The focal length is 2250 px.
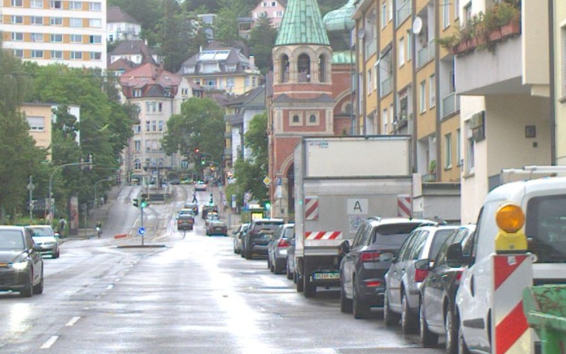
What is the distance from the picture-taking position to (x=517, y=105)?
183ft

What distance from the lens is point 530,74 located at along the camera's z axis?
167 feet

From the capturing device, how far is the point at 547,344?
626 inches

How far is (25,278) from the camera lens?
45.4m

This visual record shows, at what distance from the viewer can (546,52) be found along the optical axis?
162 feet

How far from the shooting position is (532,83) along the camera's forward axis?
5243 cm
